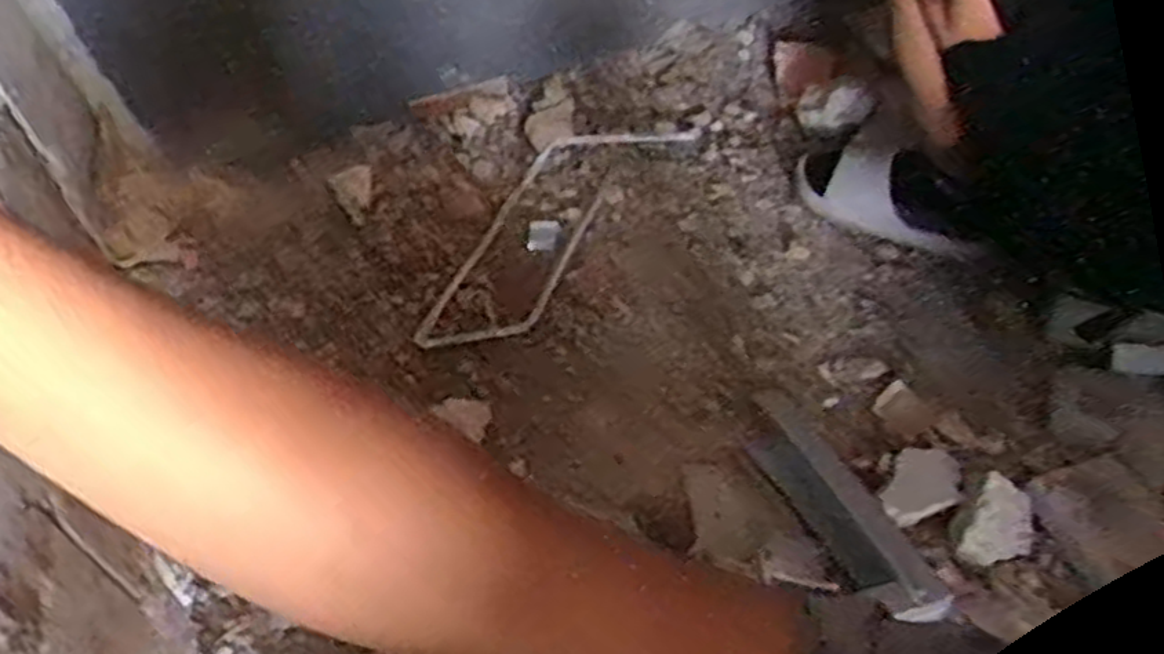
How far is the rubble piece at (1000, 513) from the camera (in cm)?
92.5
